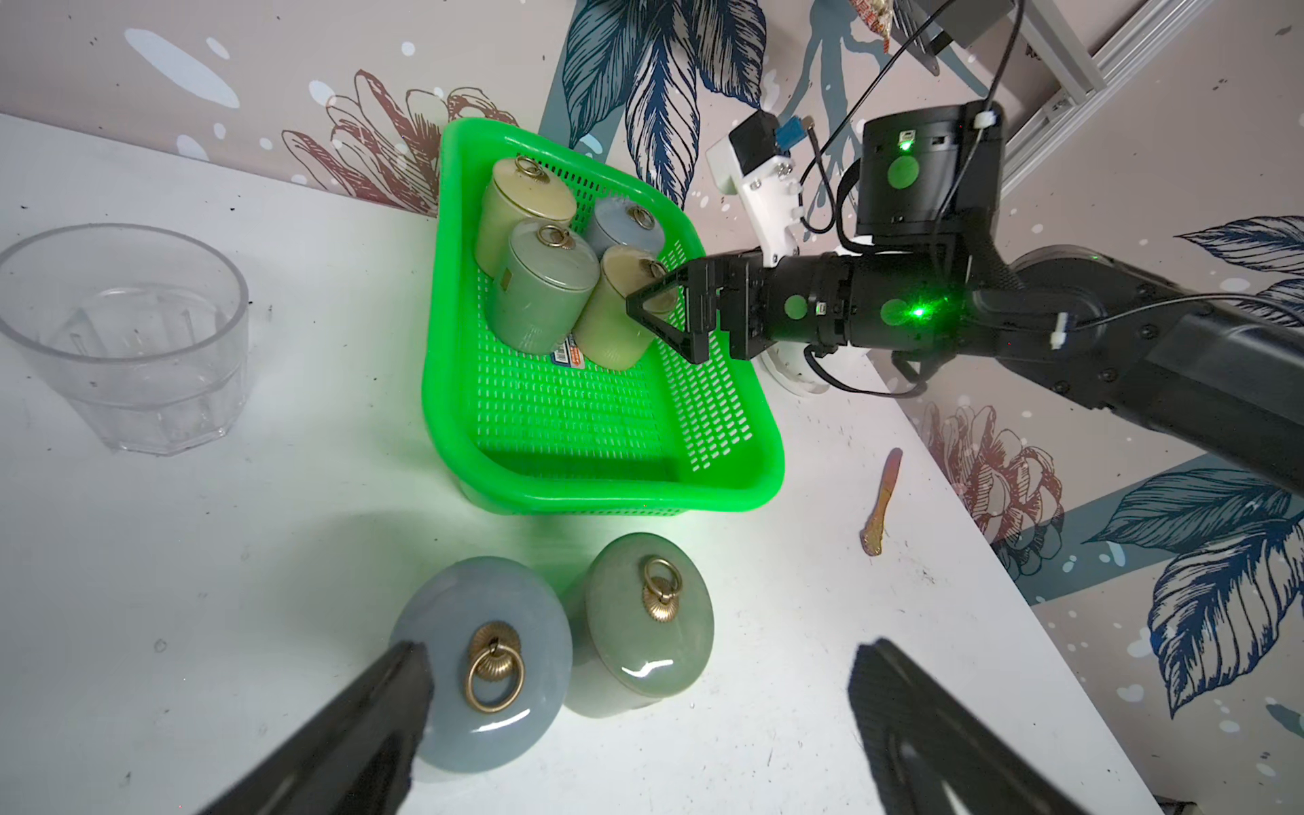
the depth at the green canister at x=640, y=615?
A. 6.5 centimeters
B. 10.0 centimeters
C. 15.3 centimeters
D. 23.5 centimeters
D
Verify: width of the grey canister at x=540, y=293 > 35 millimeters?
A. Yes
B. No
A
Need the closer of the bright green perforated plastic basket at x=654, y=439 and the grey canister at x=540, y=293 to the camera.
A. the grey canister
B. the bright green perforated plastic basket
A
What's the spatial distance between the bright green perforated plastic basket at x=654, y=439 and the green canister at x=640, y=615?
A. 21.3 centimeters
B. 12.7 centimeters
A
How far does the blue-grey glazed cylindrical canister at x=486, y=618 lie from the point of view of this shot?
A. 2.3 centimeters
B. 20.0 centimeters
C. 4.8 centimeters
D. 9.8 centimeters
B
